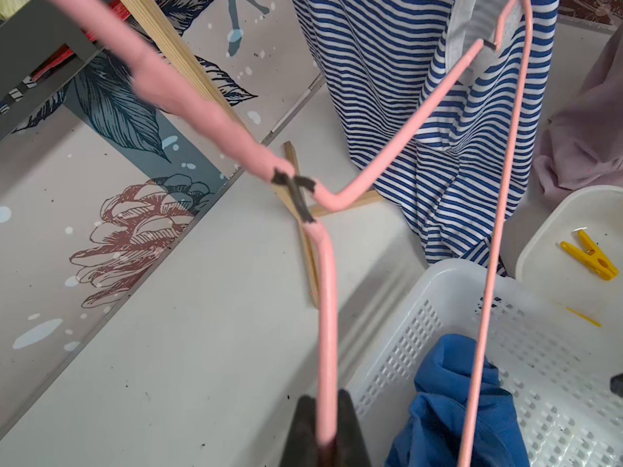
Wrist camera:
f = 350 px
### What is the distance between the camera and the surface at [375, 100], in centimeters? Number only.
38.8

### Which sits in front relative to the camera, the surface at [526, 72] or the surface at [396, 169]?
surface at [526, 72]

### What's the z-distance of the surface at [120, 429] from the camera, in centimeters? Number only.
49.8

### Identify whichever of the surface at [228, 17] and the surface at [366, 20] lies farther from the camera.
surface at [228, 17]

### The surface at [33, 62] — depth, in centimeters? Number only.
25.6

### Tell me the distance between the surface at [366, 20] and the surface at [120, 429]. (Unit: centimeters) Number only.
56.6

